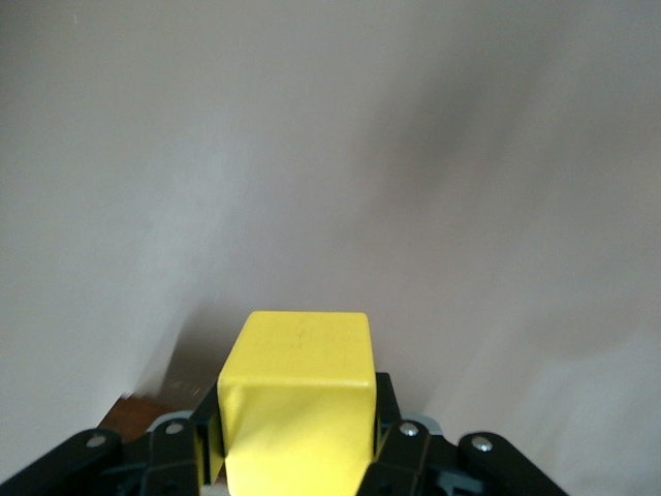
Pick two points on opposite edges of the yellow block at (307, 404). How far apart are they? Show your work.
Physical size ≈ 4.9 cm
Edge pixels: (219, 404), (375, 404)
Apparent size = 375 − 219 = 156 px
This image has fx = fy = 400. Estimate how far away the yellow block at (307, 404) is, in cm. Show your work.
Distance = focal length × physical size / apparent size = 400 × 4.9 / 156 = 12.6 cm
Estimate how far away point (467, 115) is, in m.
0.478
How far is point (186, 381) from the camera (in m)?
0.546
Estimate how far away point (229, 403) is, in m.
0.124
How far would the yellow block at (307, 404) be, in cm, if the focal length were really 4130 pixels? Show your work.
Distance = focal length × physical size / apparent size = 4130 × 4.9 / 156 = 129.7 cm
